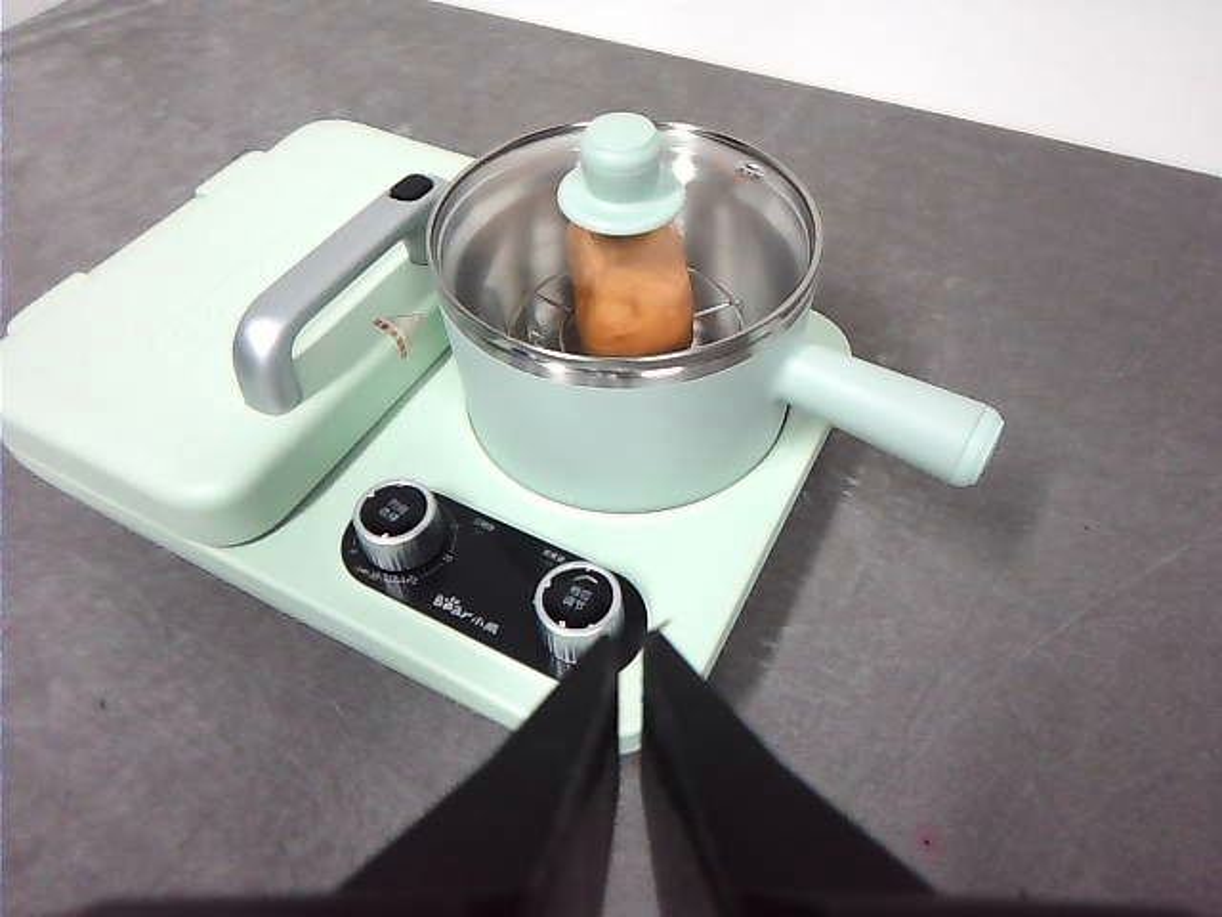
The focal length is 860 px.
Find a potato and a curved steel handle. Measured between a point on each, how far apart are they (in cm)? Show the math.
Potato: pixel (631, 297), depth ~ 34.0 cm
Curved steel handle: pixel (316, 297), depth ~ 35.3 cm
Offset in the image plane ~ 12.9 cm
Depth offset = 35.3 - 34.0 = 1.3 cm
Total distance = sqrt(offset in the image plane**2 + depth offset**2) = sqrt(12.9**2 + 1.3**2) = 13.0 cm
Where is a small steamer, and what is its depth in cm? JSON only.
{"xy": [638, 419], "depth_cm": 31.9}
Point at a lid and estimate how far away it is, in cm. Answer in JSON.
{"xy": [766, 211], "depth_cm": 36.4}
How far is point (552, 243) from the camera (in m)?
0.399
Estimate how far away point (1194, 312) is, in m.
0.522
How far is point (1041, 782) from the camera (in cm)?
34.6
